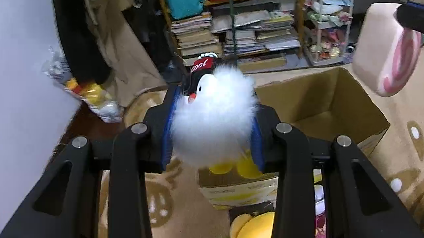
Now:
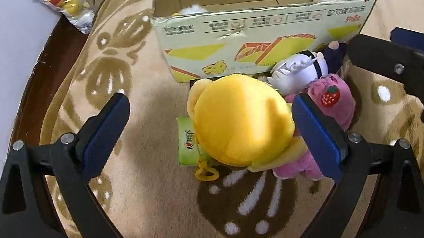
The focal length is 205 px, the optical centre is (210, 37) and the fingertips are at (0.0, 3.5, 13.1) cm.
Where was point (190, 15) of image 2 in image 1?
[232, 185]
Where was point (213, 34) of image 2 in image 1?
[250, 189]
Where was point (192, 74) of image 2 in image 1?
[230, 206]
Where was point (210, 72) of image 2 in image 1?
[245, 203]
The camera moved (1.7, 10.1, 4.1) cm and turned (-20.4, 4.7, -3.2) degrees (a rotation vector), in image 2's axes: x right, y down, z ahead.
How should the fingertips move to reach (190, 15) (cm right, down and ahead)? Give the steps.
In image 1: (232, 185)
Lens distortion: too large to triangulate
Depth ≈ 16.9 cm
Right of the camera = (x - centre x) * depth / focal length = (190 - 210) * 16.9 / 205 = -1.6 cm
Down from the camera = (y - centre y) * depth / focal length = (15 - 37) * 16.9 / 205 = -1.8 cm
From the fingertips = (right, down, depth) - fingertips = (-1.6, -1.8, 16.9) - (0.0, 3.5, 13.1) = (-1.6, -5.3, 3.8) cm
Between the fingers? no
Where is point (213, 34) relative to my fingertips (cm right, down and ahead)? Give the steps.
In image 1: (250, 189)
Lens distortion: too large to triangulate
Depth ≈ 18.7 cm
Right of the camera = (x - centre x) * depth / focal length = (213 - 210) * 18.7 / 205 = 0.3 cm
Down from the camera = (y - centre y) * depth / focal length = (34 - 37) * 18.7 / 205 = -0.3 cm
From the fingertips = (right, down, depth) - fingertips = (0.3, -0.3, 18.7) - (0.0, 3.5, 13.1) = (0.3, -3.8, 5.6) cm
Between the fingers? no
